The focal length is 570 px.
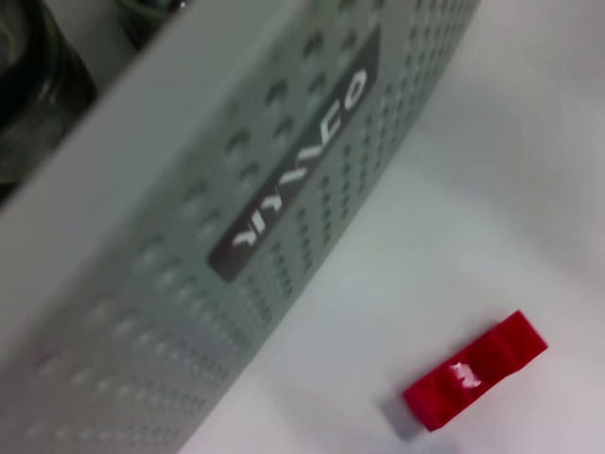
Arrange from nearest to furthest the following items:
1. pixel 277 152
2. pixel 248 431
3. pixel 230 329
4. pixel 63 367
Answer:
1. pixel 63 367
2. pixel 277 152
3. pixel 230 329
4. pixel 248 431

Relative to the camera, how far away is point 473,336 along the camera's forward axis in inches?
8.06

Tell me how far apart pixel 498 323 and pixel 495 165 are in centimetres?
6.2

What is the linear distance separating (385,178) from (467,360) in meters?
0.07

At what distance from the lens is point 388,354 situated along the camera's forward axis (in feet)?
0.67

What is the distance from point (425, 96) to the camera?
0.21 meters

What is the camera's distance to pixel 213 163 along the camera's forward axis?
3.33 inches

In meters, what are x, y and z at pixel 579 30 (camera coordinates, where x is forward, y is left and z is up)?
(0.243, -0.118, 0.084)

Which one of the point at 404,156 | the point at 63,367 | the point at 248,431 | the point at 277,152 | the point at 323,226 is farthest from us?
the point at 404,156

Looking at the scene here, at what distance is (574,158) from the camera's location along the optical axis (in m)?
0.23

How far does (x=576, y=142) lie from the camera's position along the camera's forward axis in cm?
22.7

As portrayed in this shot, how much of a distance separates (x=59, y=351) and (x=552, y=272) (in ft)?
0.60

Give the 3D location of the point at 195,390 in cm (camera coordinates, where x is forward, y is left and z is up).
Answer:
(15.3, 2.7, -4.2)

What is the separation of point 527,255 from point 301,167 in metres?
0.13

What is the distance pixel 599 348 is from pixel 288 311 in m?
0.11

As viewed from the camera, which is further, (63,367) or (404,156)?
(404,156)

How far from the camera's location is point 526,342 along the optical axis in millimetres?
195

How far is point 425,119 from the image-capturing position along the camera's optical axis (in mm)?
233

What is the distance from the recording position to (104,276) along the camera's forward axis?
0.08 m

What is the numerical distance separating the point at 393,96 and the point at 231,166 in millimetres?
82

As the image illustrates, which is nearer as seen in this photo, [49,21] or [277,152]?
[277,152]

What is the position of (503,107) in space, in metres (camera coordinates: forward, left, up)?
(0.233, -0.083, 0.050)

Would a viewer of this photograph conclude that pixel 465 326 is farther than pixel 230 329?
Yes
